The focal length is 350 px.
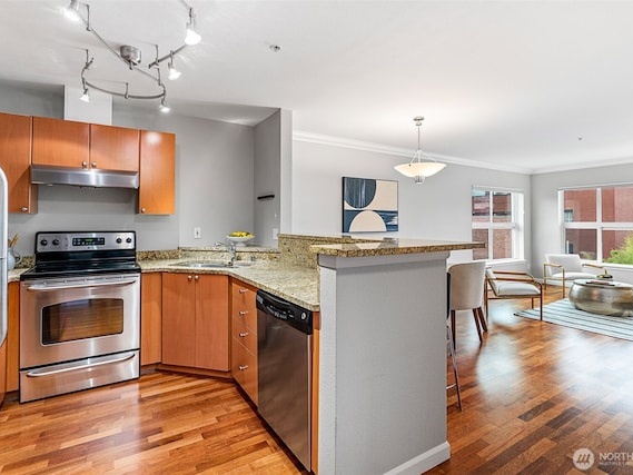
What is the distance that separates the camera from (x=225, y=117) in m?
3.65

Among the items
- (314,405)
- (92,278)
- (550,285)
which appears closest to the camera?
(314,405)

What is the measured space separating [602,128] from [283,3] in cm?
429

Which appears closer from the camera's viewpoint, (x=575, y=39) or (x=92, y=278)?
(x=575, y=39)

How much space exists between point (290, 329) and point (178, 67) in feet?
6.88

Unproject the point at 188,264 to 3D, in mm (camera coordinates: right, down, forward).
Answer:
(-1168, 244, 3172)

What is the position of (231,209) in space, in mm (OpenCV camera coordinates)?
(-937, -309, 3848)

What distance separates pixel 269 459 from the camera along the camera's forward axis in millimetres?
1807

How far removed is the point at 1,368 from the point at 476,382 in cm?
334

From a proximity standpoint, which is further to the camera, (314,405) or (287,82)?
(287,82)

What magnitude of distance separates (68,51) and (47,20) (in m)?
0.38

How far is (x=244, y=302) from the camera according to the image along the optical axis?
239 cm

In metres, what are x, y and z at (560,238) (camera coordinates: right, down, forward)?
(4.88, 0.02, 6.88)

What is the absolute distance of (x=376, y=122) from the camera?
13.2 feet

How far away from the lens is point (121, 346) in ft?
8.83

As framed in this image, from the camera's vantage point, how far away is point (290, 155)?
11.6 feet

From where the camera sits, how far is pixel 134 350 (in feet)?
8.98

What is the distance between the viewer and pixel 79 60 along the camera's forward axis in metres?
2.45

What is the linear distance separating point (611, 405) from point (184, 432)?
9.14ft

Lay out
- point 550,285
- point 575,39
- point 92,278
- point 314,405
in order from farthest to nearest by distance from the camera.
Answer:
point 550,285, point 92,278, point 575,39, point 314,405

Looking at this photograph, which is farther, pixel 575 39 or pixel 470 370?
pixel 470 370

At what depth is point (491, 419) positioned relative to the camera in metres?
2.15

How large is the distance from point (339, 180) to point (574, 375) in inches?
132
